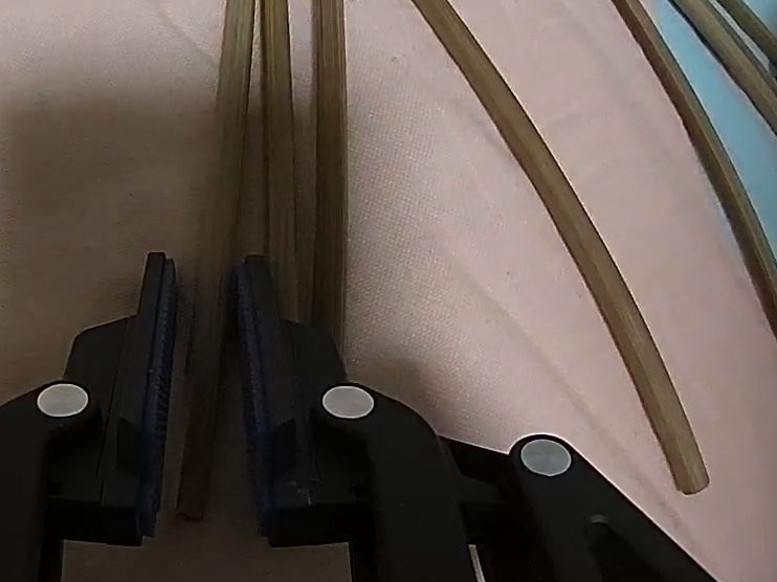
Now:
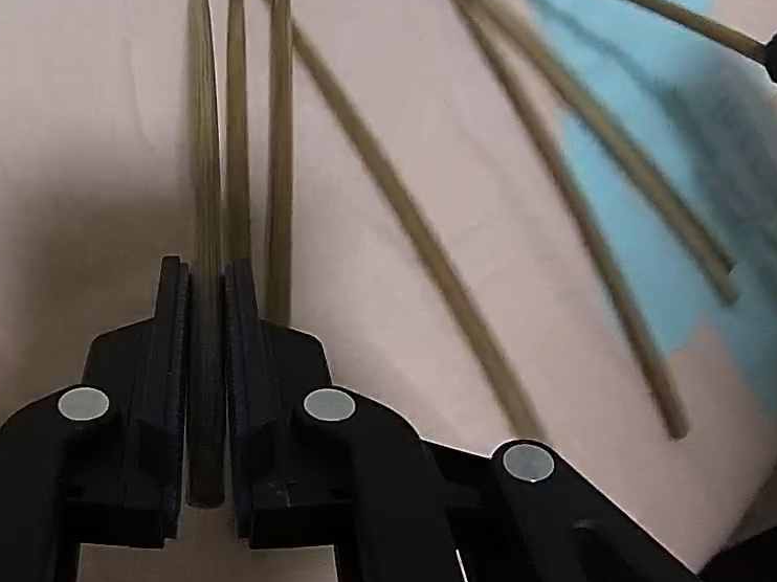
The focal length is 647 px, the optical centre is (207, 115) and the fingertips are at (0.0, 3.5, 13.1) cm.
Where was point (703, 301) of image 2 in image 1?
out of view
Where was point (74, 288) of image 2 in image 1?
[63, 192]
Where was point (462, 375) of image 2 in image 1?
[570, 300]
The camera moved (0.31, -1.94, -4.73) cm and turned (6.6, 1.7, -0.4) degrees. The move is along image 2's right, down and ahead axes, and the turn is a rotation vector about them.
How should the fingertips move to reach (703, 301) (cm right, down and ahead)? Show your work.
Same point in image 1: out of view, so can't triangulate
Depth ≈ 18.5 cm
Right of the camera ≈ 18.9 cm
Down from the camera ≈ 7.1 cm
Offset = (right, down, depth) - fingertips = (18.9, 7.1, 18.5) - (0.0, 3.5, 13.1) = (18.9, 3.6, 5.4) cm
Between the fingers? no
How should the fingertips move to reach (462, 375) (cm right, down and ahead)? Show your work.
Same point in image 1: (570, 300)
Lens distortion: too large to triangulate
Depth ≈ 17.0 cm
Right of the camera ≈ 7.6 cm
Down from the camera ≈ 7.7 cm
Offset = (right, down, depth) - fingertips = (7.6, 7.7, 17.0) - (0.0, 3.5, 13.1) = (7.6, 4.2, 3.9) cm
Between the fingers? no
